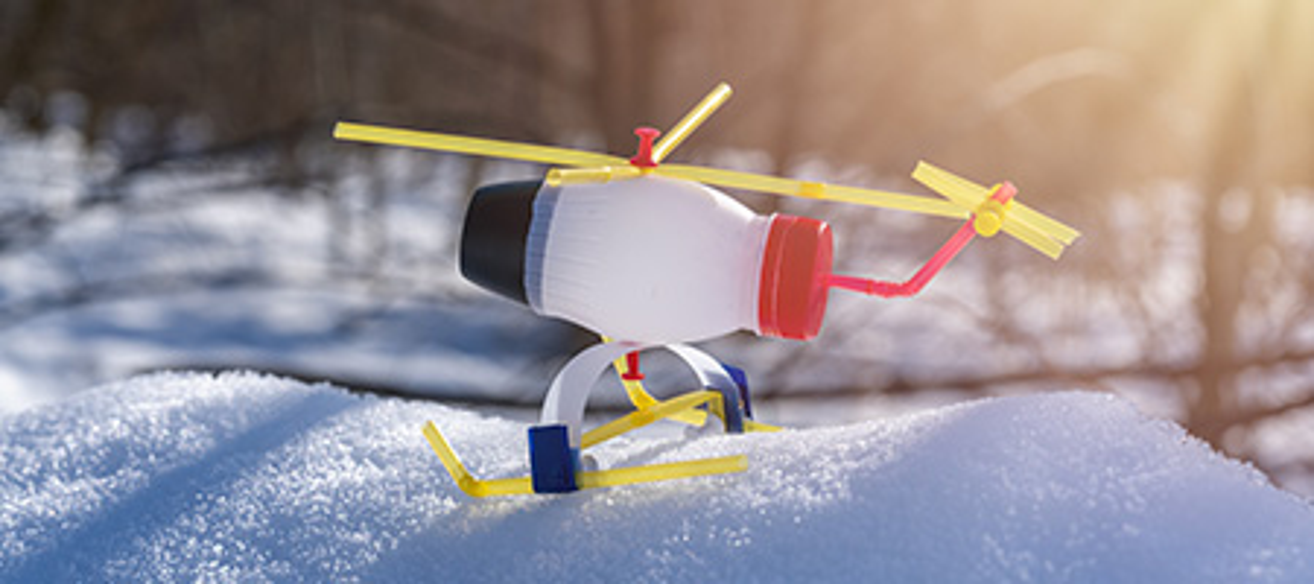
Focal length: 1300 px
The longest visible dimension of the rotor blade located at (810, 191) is nine centimetres.
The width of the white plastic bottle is five centimetres.
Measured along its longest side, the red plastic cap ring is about three centimetres.
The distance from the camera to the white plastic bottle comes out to thirty-six centimetres.
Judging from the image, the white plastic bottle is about ten centimetres long.
